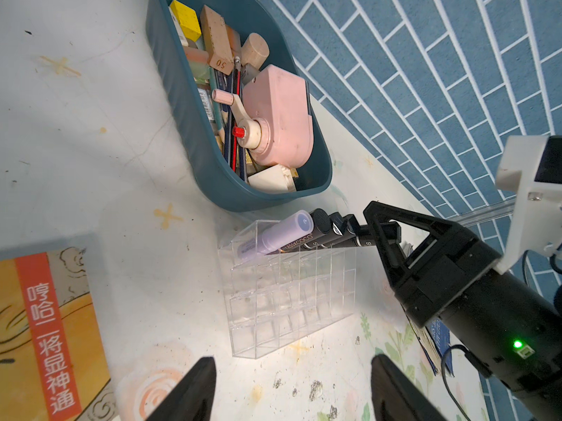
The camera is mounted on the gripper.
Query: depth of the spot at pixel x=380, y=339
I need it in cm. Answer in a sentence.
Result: The distance from the camera to the spot at pixel x=380, y=339 is 35.3 cm.
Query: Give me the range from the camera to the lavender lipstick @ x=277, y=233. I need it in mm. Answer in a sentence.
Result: The camera sees the lavender lipstick @ x=277, y=233 at a depth of 174 mm.
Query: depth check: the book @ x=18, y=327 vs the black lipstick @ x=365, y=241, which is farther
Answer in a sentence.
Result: Of the book @ x=18, y=327 and the black lipstick @ x=365, y=241, the one farther from the camera is the black lipstick.
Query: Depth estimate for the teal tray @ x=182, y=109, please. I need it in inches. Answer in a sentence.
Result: The camera is separated from the teal tray @ x=182, y=109 by 8.7 in.
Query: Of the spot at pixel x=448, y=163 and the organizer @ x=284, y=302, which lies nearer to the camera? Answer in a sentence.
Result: For the spot at pixel x=448, y=163 versus the organizer @ x=284, y=302, closer to the camera is the organizer @ x=284, y=302.
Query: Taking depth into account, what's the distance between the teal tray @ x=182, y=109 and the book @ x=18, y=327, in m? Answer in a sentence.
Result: The actual distance between the teal tray @ x=182, y=109 and the book @ x=18, y=327 is close to 0.175 m.
